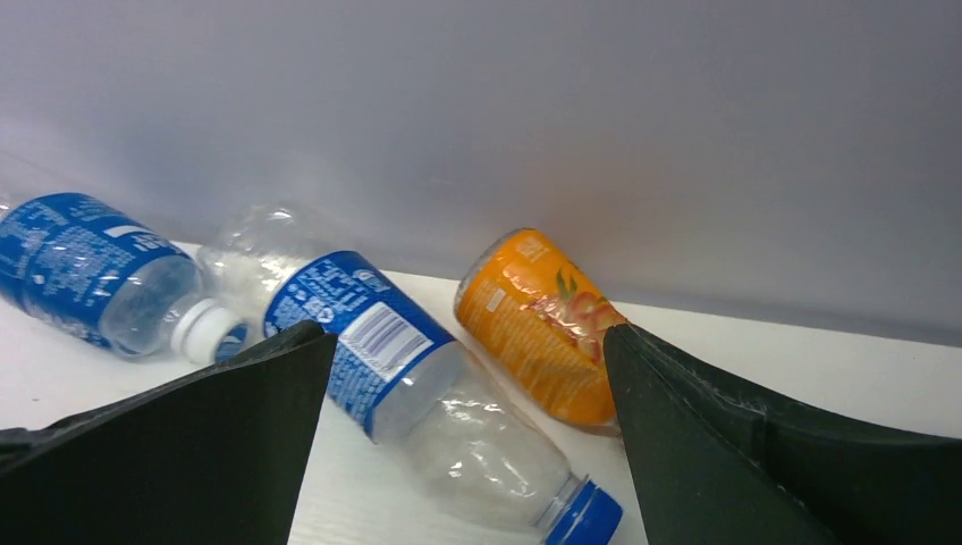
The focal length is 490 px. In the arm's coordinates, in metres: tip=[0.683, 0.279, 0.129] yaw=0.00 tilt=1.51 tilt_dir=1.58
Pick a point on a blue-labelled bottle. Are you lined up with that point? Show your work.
Blue-labelled bottle: at (412, 386)
Where the gripper would land if lowered vertically: (468, 425)
Offset right in the image ≈ -0.022 m
Offset up in the image ≈ 0.006 m
Image right, in the arm's axes = (cos(yaw), sin(yaw)) = (cos(0.00), sin(0.00)) = (1.000, 0.000)
Image up, in the arm's axes = (-sin(yaw), cos(yaw)) = (0.000, 1.000)
Move = offset right × image right + offset up × image up = -0.022 × (1.000, 0.000) + 0.006 × (0.000, 1.000) = (-0.022, 0.006) m
New position = tip + move = (0.683, 0.279) + (-0.022, 0.006) = (0.661, 0.285) m
Length of the move = √((-0.022)² + 0.006²) = 0.023 m
Lined up (within 0.02 m)? 0.023 ≥ 0.02, so no
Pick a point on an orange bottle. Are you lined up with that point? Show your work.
Orange bottle: at (532, 309)
Where the gripper would land if lowered vertically: (468, 425)
Offset right in the image ≈ 0.027 m
Offset up in the image ≈ 0.039 m
Image right, in the arm's axes = (cos(yaw), sin(yaw)) = (cos(0.00), sin(0.00)) = (1.000, 0.000)
Image up, in the arm's axes = (-sin(yaw), cos(yaw)) = (0.000, 1.000)
Move = offset right × image right + offset up × image up = 0.027 × (1.000, 0.000) + 0.039 × (0.000, 1.000) = (0.027, 0.039) m
New position = tip + move = (0.683, 0.279) + (0.027, 0.039) = (0.710, 0.318) m
Length of the move = √(0.027² + 0.039²) = 0.047 m
Lined up (within 0.02 m)? 0.047 ≥ 0.02, so no
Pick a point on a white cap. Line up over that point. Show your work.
White cap: at (209, 335)
Where the gripper would land if lowered vertically: (468, 425)
Offset right in the image ≈ -0.129 m
Offset up in the image ≈ 0.045 m
Image right, in the arm's axes = (cos(yaw), sin(yaw)) = (cos(0.00), sin(0.00)) = (1.000, 0.000)
Image up, in the arm's axes = (-sin(yaw), cos(yaw)) = (0.000, 1.000)
Move = offset right × image right + offset up × image up = -0.129 × (1.000, 0.000) + 0.045 × (0.000, 1.000) = (-0.129, 0.045) m
New position = tip + move = (0.683, 0.279) + (-0.129, 0.045) = (0.554, 0.324) m
Length of the move = √((-0.129)² + 0.045²) = 0.137 m
Lined up already (within 0.02 m)? 0.137 ≥ 0.02, so no
